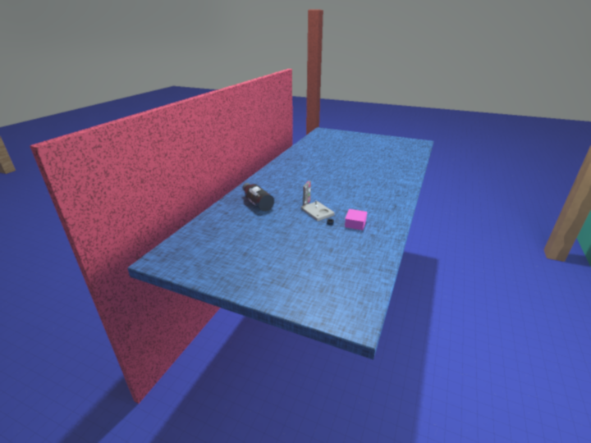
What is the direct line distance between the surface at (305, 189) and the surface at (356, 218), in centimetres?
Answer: 18.3 cm.
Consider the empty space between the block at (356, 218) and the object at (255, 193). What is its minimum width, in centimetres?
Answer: 21.9 cm.
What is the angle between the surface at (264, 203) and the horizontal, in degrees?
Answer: 89 degrees.
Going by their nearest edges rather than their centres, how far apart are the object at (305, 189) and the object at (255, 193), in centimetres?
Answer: 8.4 cm.
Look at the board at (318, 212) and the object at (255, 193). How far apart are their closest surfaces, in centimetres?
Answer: 7.9 cm.
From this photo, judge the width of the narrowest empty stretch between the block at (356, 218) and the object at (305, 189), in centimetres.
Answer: 13.9 cm.
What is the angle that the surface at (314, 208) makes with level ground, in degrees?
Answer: 1 degree.
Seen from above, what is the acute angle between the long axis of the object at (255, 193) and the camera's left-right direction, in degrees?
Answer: 56 degrees.
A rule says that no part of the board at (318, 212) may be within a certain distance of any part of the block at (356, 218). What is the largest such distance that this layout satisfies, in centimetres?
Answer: 4.1 cm.
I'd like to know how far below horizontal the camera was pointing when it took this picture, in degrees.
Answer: 31 degrees.
